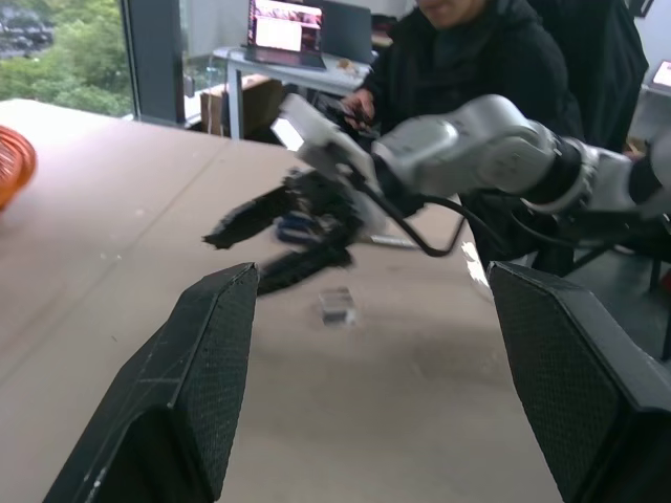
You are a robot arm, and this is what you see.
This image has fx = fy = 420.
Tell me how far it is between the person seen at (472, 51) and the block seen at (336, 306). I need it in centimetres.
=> 74 cm
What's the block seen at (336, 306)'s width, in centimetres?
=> 3 cm
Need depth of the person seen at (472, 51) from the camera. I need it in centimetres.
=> 85 cm
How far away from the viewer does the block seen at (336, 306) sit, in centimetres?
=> 36 cm
